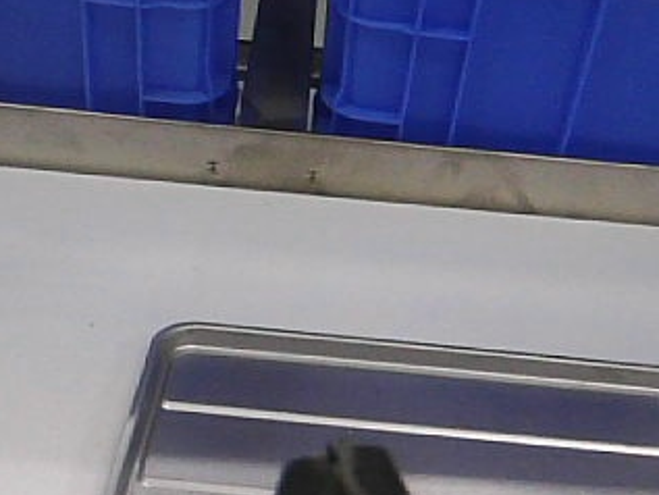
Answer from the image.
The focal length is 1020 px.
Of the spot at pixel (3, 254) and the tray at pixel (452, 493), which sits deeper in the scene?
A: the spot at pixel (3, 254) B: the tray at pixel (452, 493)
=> A
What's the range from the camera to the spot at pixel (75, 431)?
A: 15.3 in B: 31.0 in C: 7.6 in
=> A
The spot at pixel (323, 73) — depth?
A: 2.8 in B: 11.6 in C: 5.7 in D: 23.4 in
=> D
